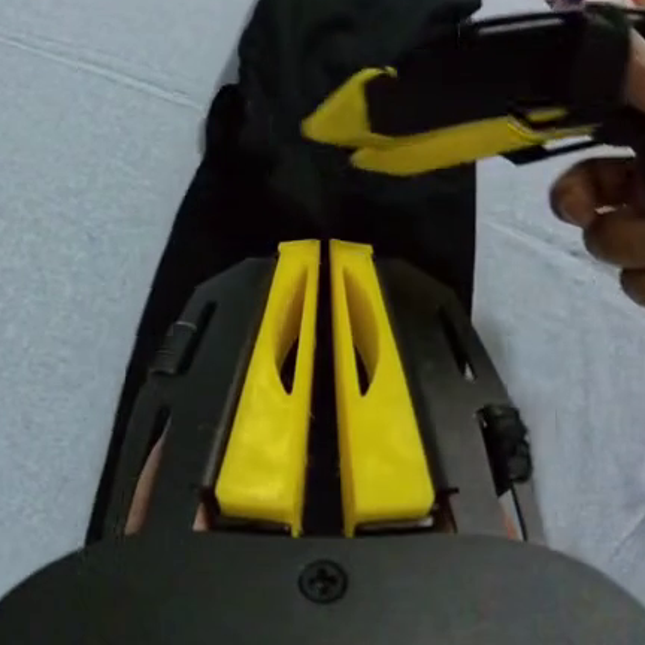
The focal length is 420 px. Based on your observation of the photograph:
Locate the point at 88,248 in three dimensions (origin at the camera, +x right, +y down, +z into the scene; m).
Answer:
(-0.165, -0.048, 0.269)

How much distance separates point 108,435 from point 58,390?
0.142 ft

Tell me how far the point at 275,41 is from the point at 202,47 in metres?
0.074

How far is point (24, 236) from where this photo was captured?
0.257 meters

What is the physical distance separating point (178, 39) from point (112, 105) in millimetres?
103

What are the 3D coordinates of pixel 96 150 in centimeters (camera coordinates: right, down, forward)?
(-18.0, -13.0, 28.6)

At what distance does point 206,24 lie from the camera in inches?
13.57

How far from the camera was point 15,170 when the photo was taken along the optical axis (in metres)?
0.264

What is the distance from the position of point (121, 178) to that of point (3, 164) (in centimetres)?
10.4

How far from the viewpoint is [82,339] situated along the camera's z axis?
0.834 feet

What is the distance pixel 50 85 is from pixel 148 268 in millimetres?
205

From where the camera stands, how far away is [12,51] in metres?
0.284

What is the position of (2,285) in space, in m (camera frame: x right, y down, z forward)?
(-0.224, -0.018, 0.246)

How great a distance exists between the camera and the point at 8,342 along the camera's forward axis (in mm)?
240

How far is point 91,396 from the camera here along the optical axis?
0.249 metres

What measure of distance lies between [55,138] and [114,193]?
0.257 ft

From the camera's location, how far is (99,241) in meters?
0.271

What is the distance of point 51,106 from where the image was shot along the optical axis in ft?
0.930
